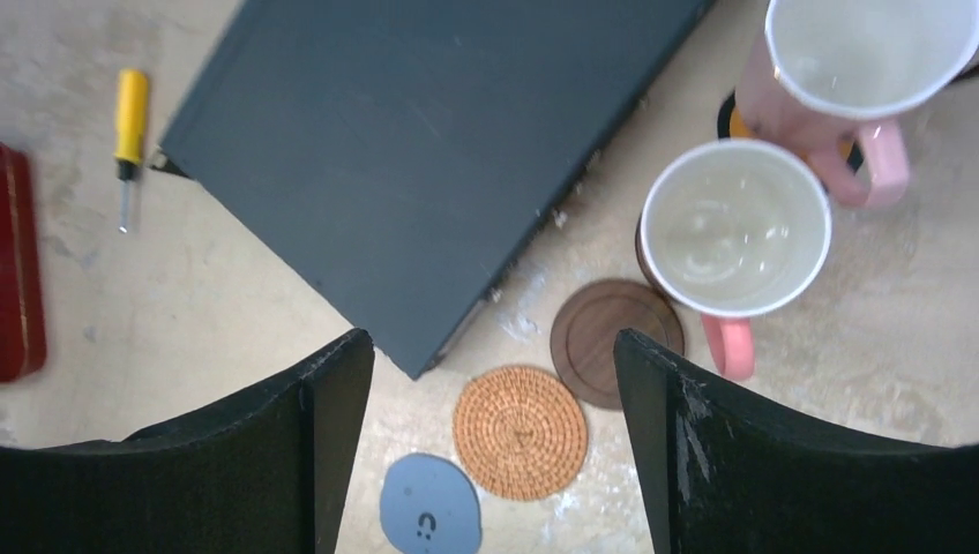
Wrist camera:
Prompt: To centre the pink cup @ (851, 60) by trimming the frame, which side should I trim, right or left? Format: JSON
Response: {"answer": "left"}

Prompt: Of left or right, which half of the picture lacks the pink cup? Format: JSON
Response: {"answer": "left"}

